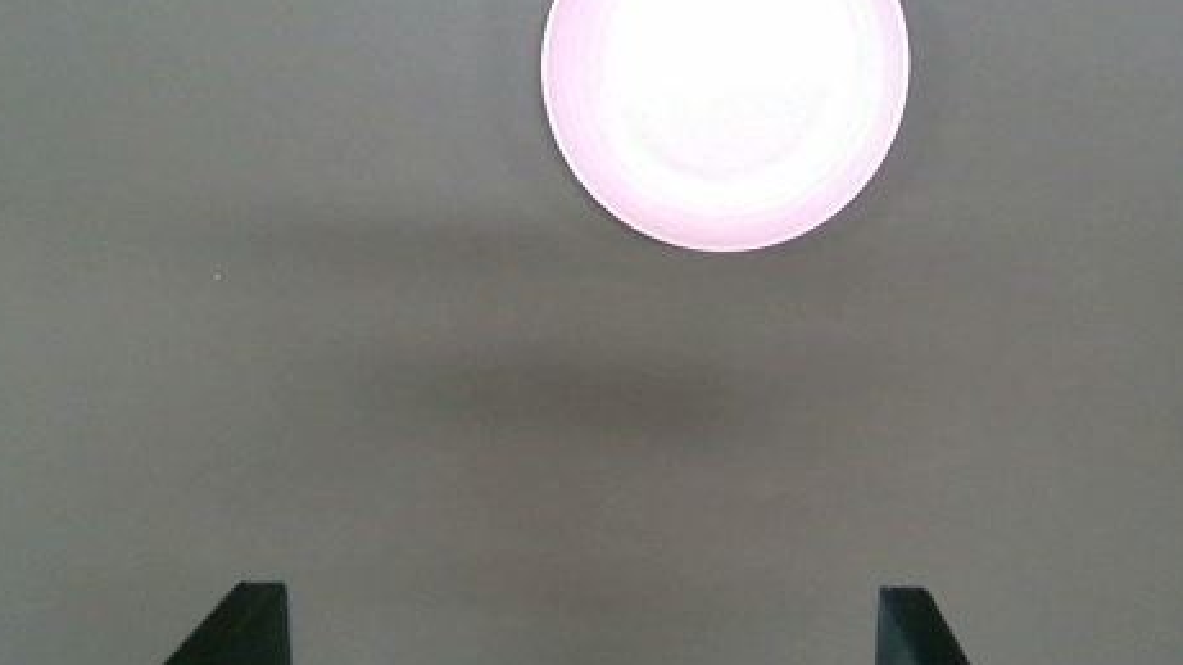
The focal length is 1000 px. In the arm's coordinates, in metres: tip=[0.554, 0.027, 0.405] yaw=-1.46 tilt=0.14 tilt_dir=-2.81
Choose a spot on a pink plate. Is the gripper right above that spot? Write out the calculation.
Pink plate: pixel (724, 34)
Going straight down, the gripper lands at: (607, 185)
Gap right in the image ≈ 0.066 m
Gap up in the image ≈ 0.079 m
Image right, in the arm's axes = (cos(yaw), sin(yaw)) = (cos(-1.46), sin(-1.46)) = (0.111, -0.994)
Image up, in the arm's axes = (-sin(yaw), cos(yaw)) = (0.994, 0.111)
Move = gap right × image right + gap up × image up = 0.066 × (0.111, -0.994) + 0.079 × (0.994, 0.111) = (0.086, -0.057) m
Goal = tip + move = (0.554, 0.027) + (0.086, -0.057) = (0.640, -0.030) m
Distance to move = √(0.086² + (-0.057)²) = 0.103 m
Lined up (within 0.02 m)? 0.103 ≥ 0.02, so no
